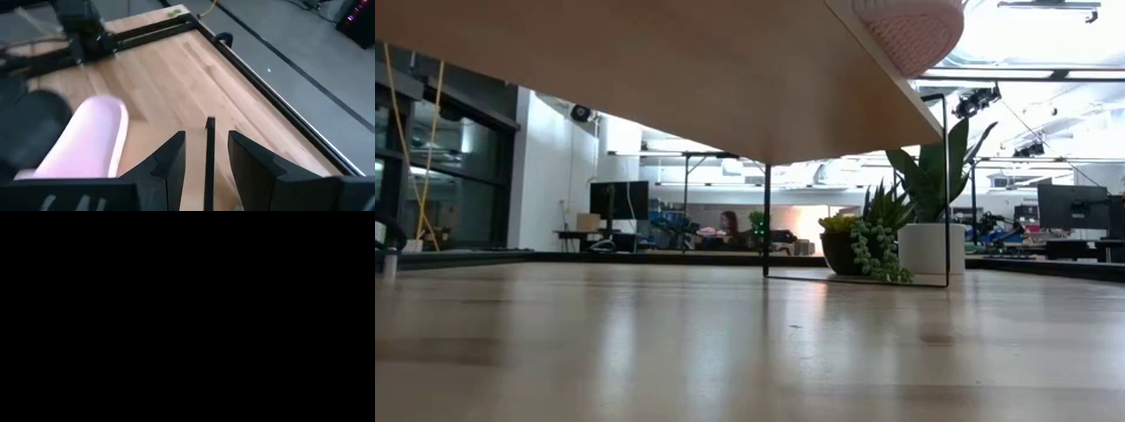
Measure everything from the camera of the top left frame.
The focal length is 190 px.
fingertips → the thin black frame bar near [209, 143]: 150mm.
